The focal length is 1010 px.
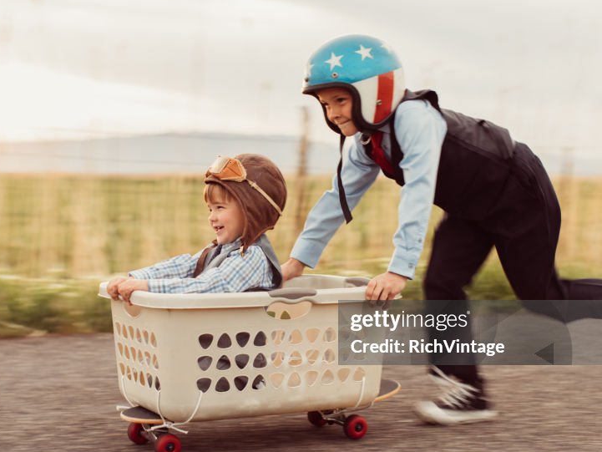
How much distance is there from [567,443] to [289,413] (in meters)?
1.09

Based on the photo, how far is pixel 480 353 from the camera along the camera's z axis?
557 centimetres

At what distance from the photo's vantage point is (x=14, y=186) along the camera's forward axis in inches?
300

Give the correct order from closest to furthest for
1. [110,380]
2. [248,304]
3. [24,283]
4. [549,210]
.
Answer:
[248,304], [549,210], [110,380], [24,283]

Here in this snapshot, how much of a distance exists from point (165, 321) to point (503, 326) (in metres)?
3.60

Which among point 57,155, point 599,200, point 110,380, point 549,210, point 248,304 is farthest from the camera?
point 599,200

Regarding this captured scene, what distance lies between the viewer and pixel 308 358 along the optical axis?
3600 millimetres

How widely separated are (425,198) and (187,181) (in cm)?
474

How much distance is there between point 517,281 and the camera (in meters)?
4.14

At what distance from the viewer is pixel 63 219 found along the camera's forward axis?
25.0ft

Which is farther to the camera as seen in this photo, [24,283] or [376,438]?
[24,283]

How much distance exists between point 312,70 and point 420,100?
43cm

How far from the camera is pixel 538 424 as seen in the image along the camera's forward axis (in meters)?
4.14

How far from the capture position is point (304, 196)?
870cm

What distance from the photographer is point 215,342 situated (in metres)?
3.39

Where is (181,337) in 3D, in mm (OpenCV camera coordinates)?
(-396, 369, 3329)

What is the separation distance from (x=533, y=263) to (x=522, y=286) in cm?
11

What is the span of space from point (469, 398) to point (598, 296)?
2.40 feet

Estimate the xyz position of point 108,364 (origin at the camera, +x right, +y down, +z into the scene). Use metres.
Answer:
(-1.01, 0.73, 5.24)

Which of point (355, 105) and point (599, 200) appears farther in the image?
point (599, 200)

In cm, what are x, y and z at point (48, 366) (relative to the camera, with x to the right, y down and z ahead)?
(-131, 73, 516)

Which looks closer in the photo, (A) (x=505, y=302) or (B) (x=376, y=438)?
(B) (x=376, y=438)

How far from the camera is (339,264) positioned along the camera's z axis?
8411mm
